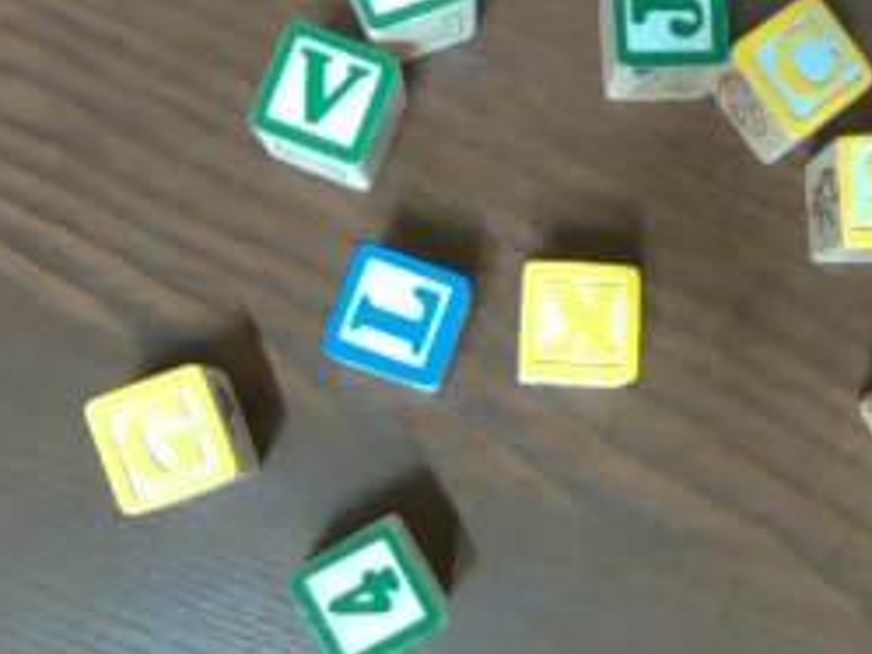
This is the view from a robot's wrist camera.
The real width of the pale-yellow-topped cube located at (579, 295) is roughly 1 inch.
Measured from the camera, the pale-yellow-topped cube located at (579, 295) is 12 inches away.
